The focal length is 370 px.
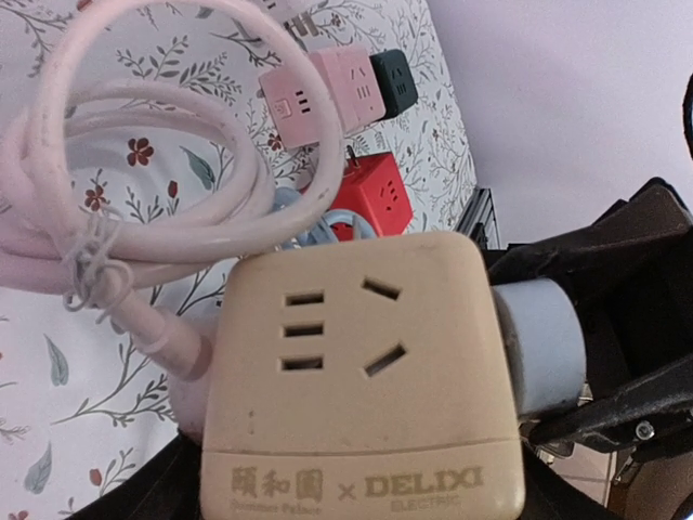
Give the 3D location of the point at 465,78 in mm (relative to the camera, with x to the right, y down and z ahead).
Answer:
(221, -319, 593)

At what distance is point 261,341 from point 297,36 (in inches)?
11.25

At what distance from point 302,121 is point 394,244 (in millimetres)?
198

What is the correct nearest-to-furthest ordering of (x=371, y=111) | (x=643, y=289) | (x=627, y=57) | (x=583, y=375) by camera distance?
1. (x=583, y=375)
2. (x=643, y=289)
3. (x=371, y=111)
4. (x=627, y=57)

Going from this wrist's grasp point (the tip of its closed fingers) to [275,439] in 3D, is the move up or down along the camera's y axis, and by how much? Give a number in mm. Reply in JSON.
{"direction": "up", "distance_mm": 23}

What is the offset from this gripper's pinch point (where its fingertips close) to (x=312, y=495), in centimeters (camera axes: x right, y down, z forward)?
(-0.5, -1.6, -4.5)

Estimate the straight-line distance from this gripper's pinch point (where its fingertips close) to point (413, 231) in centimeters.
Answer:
35.8

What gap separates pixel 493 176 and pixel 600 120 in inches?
9.82

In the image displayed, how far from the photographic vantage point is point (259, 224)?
3.04 inches

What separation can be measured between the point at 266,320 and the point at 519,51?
0.659m

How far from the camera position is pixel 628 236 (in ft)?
0.264

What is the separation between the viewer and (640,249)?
8.1cm

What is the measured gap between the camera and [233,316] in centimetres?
7.0

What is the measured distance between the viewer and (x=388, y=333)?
60 mm

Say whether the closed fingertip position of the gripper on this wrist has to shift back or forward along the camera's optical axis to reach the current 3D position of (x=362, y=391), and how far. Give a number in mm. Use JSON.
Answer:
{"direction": "back", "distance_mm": 37}

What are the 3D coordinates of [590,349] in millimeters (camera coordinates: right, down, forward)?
(99, 38, 122)

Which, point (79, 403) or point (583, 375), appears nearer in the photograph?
point (583, 375)

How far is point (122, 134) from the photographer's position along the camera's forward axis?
0.543ft

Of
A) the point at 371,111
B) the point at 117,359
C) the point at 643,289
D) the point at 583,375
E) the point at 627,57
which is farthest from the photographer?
the point at 627,57

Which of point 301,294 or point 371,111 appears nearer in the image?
point 301,294

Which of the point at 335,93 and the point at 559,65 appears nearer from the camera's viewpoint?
the point at 335,93

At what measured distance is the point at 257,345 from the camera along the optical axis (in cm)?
6.4

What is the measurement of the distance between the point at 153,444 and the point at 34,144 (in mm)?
187

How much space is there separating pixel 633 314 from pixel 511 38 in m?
0.590

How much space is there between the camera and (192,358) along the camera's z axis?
7.1cm

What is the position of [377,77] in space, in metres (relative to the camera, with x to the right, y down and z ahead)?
(0.028, -0.144, 0.276)

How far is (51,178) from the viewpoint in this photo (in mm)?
52
